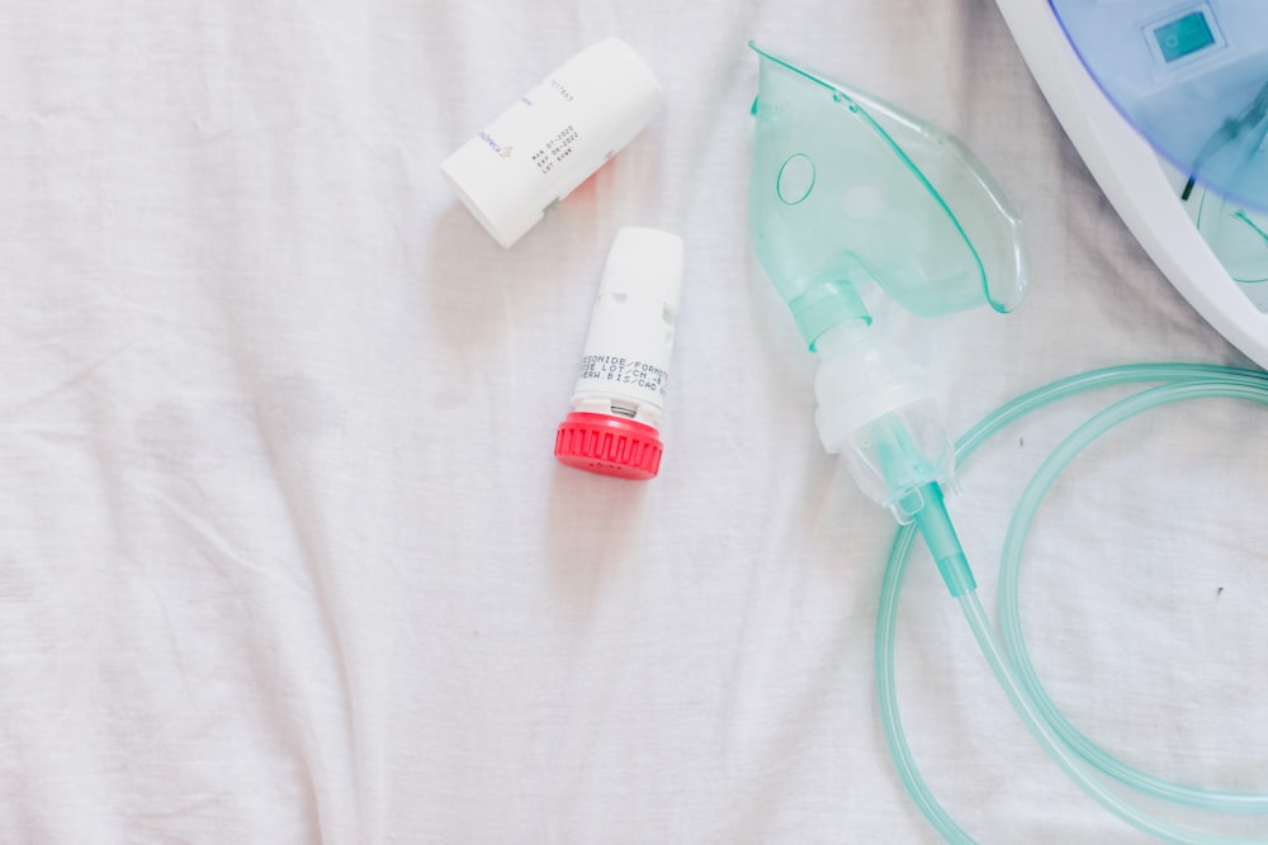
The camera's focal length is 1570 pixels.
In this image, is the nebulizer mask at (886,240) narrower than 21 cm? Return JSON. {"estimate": true}
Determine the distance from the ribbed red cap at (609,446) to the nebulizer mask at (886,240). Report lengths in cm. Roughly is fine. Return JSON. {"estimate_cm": 12}
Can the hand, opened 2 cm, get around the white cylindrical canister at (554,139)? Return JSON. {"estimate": false}
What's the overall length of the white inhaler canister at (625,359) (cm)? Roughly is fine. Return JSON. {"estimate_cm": 8}
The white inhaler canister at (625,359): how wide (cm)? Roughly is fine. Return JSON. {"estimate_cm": 3}
